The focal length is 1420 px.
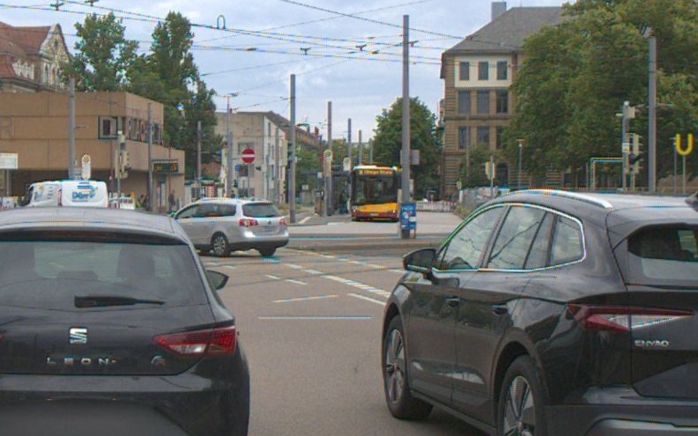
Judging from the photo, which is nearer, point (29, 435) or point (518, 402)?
point (29, 435)

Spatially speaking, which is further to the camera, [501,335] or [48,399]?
[501,335]

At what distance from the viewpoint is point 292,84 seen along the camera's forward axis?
7175 centimetres

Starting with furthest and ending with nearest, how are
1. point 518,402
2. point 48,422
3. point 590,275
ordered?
point 518,402, point 590,275, point 48,422

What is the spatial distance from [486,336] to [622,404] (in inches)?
69.1

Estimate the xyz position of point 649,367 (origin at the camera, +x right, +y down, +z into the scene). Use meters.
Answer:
(1.39, 0.66, 6.80)

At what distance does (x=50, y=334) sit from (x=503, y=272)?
3310mm

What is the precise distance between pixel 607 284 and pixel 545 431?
2.84 ft

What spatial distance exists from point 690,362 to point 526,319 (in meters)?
1.28

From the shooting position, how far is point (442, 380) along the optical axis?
30.6 ft

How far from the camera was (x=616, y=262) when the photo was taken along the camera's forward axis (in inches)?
286

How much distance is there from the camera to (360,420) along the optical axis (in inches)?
401

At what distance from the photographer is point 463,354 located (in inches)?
354

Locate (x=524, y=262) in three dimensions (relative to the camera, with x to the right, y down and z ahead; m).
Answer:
(1.04, 0.25, 8.66)

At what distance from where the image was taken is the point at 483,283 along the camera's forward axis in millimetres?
8680

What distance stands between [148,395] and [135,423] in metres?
0.13

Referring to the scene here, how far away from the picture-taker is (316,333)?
16.4 meters

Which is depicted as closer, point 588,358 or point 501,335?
point 588,358

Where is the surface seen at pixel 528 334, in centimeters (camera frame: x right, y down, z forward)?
(96, 60, 781)

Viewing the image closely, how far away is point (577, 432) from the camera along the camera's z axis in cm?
703

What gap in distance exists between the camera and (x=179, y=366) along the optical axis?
247 inches

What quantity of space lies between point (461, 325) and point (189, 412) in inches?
113

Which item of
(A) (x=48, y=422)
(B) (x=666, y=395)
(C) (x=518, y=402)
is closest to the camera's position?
(A) (x=48, y=422)
